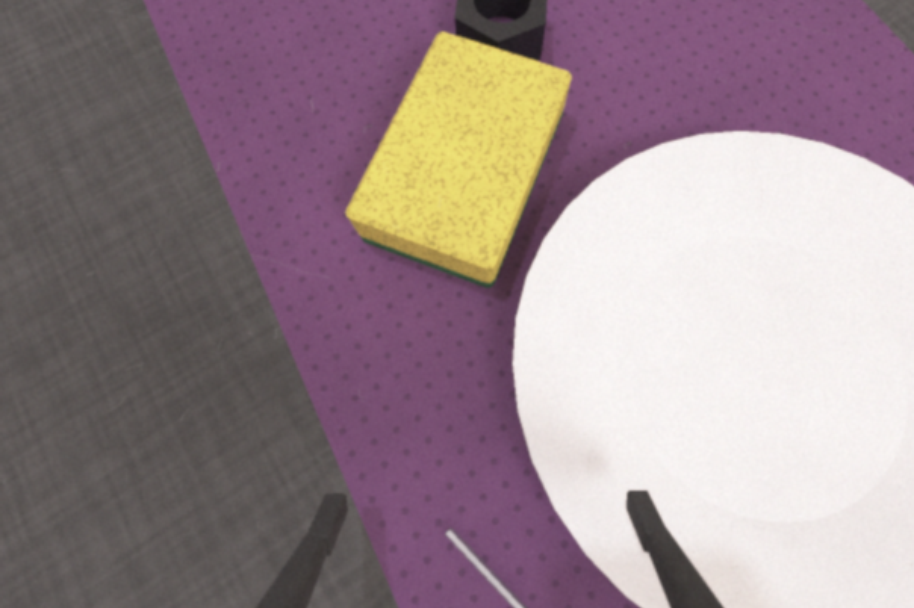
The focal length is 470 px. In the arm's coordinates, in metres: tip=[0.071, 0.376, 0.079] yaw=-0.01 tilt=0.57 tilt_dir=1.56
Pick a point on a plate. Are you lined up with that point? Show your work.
Plate: at (761, 390)
Where the gripper would land: (486, 490)
Offset right in the picture ≈ 0.101 m
Offset up in the picture ≈ 0.034 m
Picture right, in the arm's axes = (cos(yaw), sin(yaw)) = (cos(-0.01), sin(-0.01)) = (1.000, -0.010)
Picture up, in the arm's axes = (-sin(yaw), cos(yaw)) = (0.010, 1.000)
Move = offset right * picture right + offset up * picture up = 0.101 * (1.000, -0.010) + 0.034 * (0.010, 1.000) = (0.101, 0.033) m
New position = tip + move = (0.071, 0.376) + (0.101, 0.033) = (0.172, 0.409) m
Length of the move = sqrt(0.101^2 + 0.033^2) = 0.106 m
Lined up (within 0.02 m)? 0.106 >= 0.02, so no
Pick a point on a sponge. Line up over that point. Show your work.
Sponge: at (460, 159)
Where the gripper would land: (486, 490)
Offset right in the picture ≈ -0.008 m
Offset up in the picture ≈ 0.116 m
Picture right, in the arm's axes = (cos(yaw), sin(yaw)) = (cos(-0.01), sin(-0.01)) = (1.000, -0.010)
Picture up, in the arm's axes = (-sin(yaw), cos(yaw)) = (0.010, 1.000)
Move = offset right * picture right + offset up * picture up = -0.008 * (1.000, -0.010) + 0.116 * (0.010, 1.000) = (-0.007, 0.116) m
New position = tip + move = (0.071, 0.376) + (-0.007, 0.116) = (0.064, 0.492) m
Length of the move = sqrt((-0.007)^2 + 0.116^2) = 0.116 m
Lined up before moving (within 0.02 m)? 0.116 >= 0.02, so no
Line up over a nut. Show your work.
Nut: at (507, 2)
Where the gripper would land: (486, 490)
Offset right in the picture ≈ 0.012 m
Offset up in the picture ≈ 0.209 m
Picture right, in the arm's axes = (cos(yaw), sin(yaw)) = (cos(-0.01), sin(-0.01)) = (1.000, -0.010)
Picture up, in the arm's axes = (-sin(yaw), cos(yaw)) = (0.010, 1.000)
Move = offset right * picture right + offset up * picture up = 0.012 * (1.000, -0.010) + 0.209 * (0.010, 1.000) = (0.014, 0.209) m
New position = tip + move = (0.071, 0.376) + (0.014, 0.209) = (0.085, 0.585) m
Length of the move = sqrt(0.014^2 + 0.209^2) = 0.209 m
Lined up before moving (within 0.02 m)? 0.209 >= 0.02, so no
